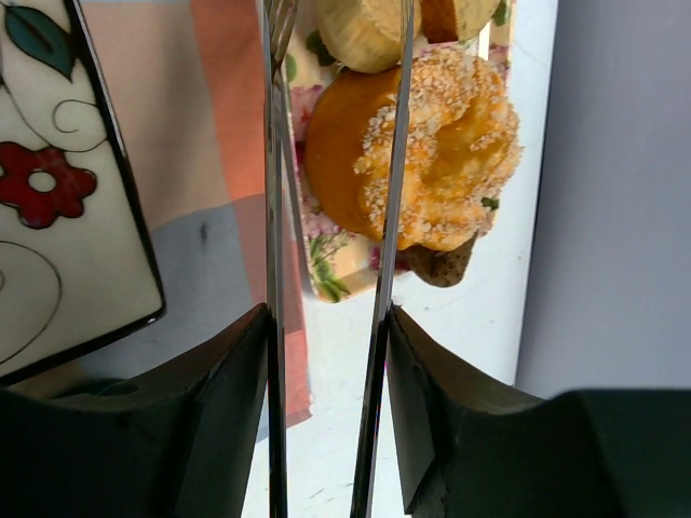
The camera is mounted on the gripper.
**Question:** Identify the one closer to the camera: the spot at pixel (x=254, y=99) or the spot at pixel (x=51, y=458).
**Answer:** spot at pixel (x=51, y=458)

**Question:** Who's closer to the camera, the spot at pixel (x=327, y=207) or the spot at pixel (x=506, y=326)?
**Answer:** spot at pixel (x=327, y=207)

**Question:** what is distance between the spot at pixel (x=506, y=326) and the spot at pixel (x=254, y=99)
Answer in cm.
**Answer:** 42.2

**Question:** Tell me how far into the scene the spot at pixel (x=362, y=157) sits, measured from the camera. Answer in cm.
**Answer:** 21.6

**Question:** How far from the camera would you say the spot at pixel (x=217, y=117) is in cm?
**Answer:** 22.8

